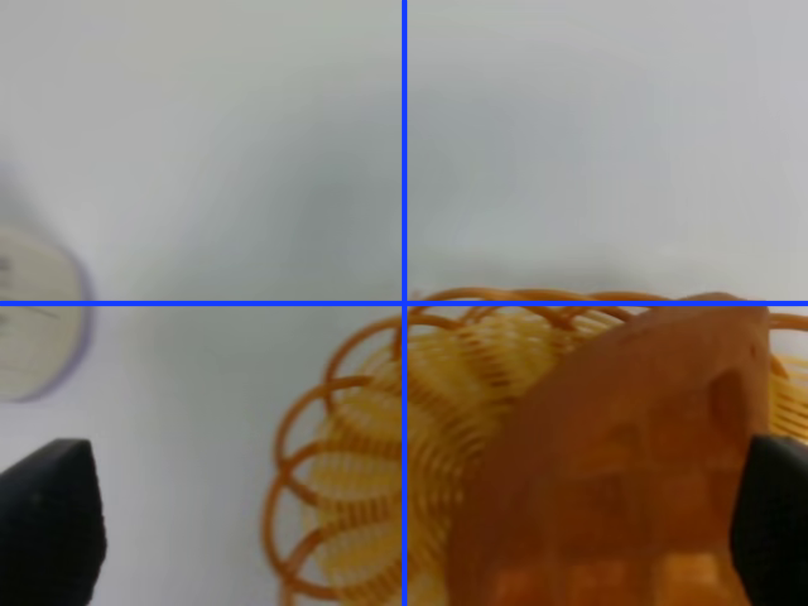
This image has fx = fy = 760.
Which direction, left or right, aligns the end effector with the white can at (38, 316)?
left
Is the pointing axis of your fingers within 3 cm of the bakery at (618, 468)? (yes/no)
no
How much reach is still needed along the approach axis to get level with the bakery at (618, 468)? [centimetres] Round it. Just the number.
5
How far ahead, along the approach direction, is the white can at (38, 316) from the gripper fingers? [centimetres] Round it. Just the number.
16
